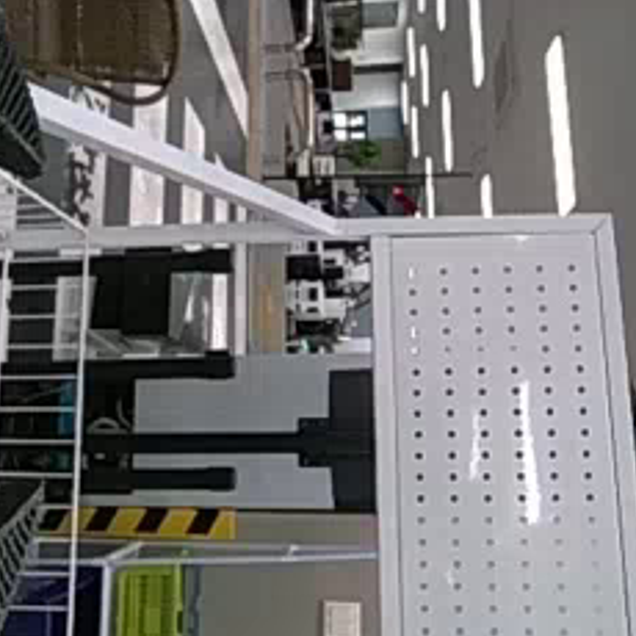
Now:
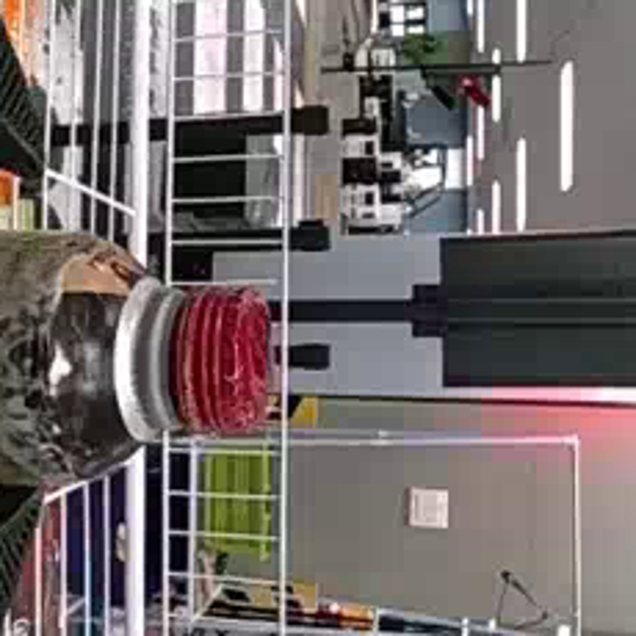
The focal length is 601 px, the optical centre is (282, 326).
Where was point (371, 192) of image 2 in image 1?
[315, 288]
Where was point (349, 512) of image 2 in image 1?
[266, 627]
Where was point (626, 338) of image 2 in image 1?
hidden
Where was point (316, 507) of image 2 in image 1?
[233, 622]
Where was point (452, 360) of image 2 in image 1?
[338, 486]
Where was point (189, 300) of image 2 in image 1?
moved
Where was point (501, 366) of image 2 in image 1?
hidden
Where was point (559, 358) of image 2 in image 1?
hidden
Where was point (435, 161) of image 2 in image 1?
hidden
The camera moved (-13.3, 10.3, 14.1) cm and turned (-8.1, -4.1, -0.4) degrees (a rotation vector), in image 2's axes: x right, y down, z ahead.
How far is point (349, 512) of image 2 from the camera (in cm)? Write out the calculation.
Same point in image 1: (266, 627)
Lens distortion: small
Corrected for the turn = (266, 627) rotated by (8.1, 4.1, 0.4) degrees = (307, 527)
Parallax in x = 307 − 349 = -42 px
Pixels from centre = 307 − 282 = 25 px
Depth = (focal length × move right − pixels from centre × move ahead) / parallax = (601 × (-13.3) − 25 × 14.1) / (-42) = (-7993.3 − 352.5) / (-42) = -8345.8 / (-42) = 198.7 cm
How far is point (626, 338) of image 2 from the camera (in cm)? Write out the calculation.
Same point in image 1: hidden, so can't triangulate
Estimated depth ≈ 121.2 cm
